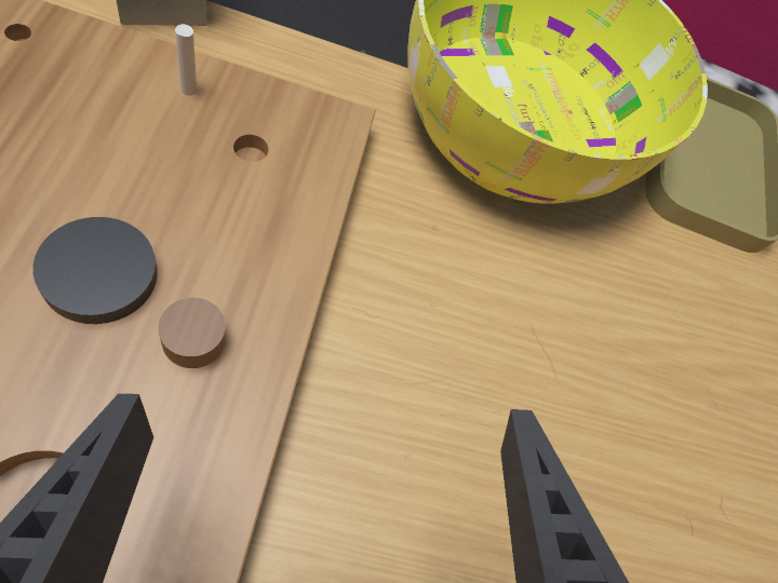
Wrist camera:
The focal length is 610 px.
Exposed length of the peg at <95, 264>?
Around 6 mm.
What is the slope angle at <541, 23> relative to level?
Around 65°.
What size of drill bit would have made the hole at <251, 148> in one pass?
Around 12 mm.
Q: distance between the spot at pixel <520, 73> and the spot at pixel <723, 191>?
Around 105 mm.
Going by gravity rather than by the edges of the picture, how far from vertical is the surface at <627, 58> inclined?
Around 17°.
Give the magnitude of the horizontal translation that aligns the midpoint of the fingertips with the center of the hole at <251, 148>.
Around 113 mm.
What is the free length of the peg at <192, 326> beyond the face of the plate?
Around 10 mm.
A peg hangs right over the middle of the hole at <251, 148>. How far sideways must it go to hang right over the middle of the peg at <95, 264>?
Around 66 mm.
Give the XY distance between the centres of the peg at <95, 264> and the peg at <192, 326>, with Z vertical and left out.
Around 34 mm.
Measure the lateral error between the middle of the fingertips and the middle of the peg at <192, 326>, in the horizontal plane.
Around 50 mm.
